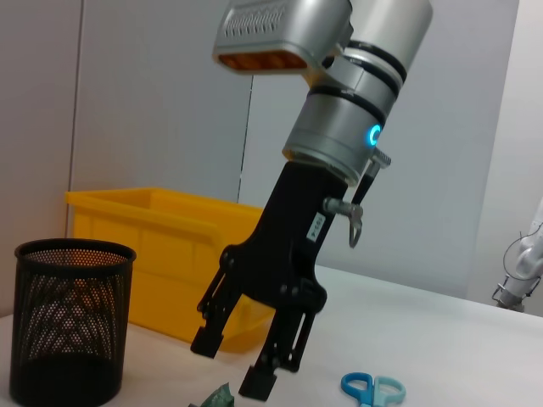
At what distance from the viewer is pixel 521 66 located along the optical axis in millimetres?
2094

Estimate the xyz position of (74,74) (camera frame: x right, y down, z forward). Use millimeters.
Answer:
(-198, -136, 539)

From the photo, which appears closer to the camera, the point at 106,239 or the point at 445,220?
the point at 106,239

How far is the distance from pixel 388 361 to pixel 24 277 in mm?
340

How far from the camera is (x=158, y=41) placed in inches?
25.71

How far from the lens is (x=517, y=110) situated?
83.35 inches

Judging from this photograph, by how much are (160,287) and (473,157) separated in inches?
20.94

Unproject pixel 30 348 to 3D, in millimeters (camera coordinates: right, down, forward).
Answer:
(-159, 98, 354)

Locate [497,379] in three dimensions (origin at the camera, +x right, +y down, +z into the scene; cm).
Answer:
(22.3, 16.8, 50.3)

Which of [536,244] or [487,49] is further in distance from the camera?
[536,244]

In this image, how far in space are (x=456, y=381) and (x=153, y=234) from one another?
1.034ft

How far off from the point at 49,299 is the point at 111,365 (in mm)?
69

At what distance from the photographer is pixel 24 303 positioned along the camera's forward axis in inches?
13.85

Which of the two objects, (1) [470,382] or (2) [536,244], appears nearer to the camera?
(1) [470,382]

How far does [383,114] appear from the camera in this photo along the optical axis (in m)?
0.328

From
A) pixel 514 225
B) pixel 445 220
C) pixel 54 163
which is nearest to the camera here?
pixel 54 163

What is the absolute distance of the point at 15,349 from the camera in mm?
362

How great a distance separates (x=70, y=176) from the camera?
0.557m

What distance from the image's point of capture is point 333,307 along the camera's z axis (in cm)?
65.3

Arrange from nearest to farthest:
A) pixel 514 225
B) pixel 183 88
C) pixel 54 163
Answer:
1. pixel 54 163
2. pixel 183 88
3. pixel 514 225

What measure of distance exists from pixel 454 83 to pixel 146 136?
1.535 ft

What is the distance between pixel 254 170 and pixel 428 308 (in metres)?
0.382

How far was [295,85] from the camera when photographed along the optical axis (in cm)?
88.0
